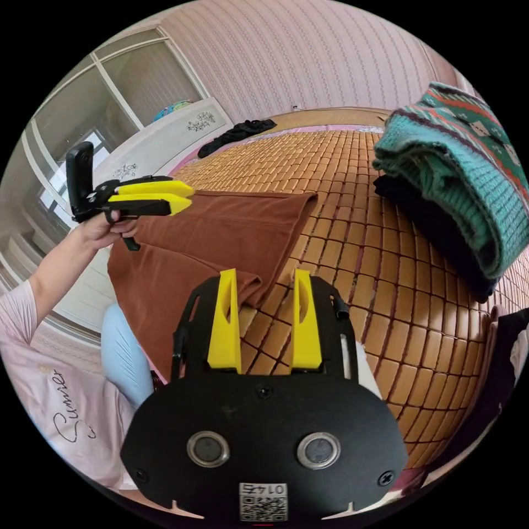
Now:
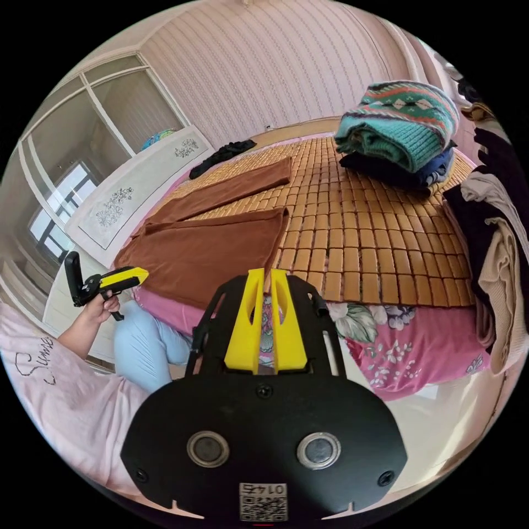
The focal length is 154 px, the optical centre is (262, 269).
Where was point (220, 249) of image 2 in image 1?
[181, 298]
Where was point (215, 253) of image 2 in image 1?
[176, 300]
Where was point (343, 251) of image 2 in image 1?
hidden
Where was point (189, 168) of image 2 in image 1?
[200, 144]
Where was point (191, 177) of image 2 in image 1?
[199, 155]
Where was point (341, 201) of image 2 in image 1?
[358, 272]
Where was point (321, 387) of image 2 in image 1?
on the gripper
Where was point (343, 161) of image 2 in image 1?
[379, 183]
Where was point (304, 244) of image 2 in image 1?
[272, 346]
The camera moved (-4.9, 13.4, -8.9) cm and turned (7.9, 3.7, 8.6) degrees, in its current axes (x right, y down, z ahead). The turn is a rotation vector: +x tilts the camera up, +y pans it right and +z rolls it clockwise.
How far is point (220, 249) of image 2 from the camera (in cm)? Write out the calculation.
Match in image 1: (181, 298)
Lens distortion: too large to triangulate
Depth by eye ≈ 29.5 cm
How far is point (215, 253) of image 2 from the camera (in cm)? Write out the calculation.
Match in image 1: (176, 300)
Lens distortion: too large to triangulate
Depth by eye ≈ 29.5 cm
